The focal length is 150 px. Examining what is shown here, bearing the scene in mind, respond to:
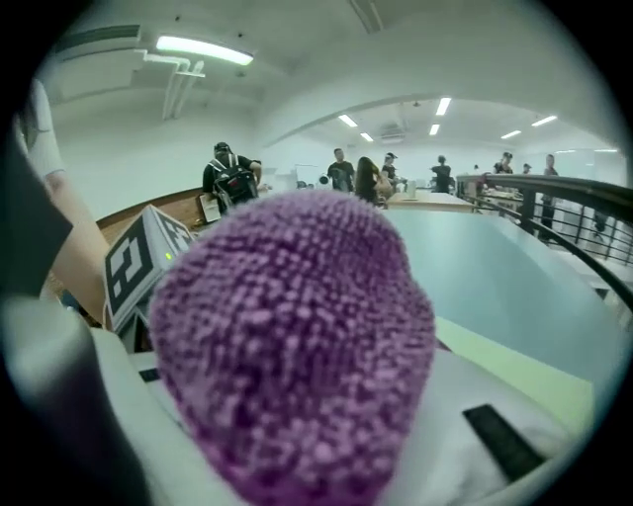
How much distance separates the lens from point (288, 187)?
4.126m

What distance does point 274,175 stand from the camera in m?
3.691

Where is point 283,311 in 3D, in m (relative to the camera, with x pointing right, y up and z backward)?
(-0.012, -0.023, -0.052)

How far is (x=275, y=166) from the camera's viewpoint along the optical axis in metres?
3.659

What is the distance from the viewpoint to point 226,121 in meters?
2.379

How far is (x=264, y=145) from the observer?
120.81 inches

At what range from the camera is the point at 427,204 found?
1.099 metres

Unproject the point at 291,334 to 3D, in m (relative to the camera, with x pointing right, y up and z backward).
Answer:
(-0.009, -0.032, -0.051)

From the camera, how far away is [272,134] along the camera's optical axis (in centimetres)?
282.8

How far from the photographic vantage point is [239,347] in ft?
0.165

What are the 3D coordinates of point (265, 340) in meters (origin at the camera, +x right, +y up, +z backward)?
(-0.019, -0.035, -0.051)

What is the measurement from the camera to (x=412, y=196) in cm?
142.1
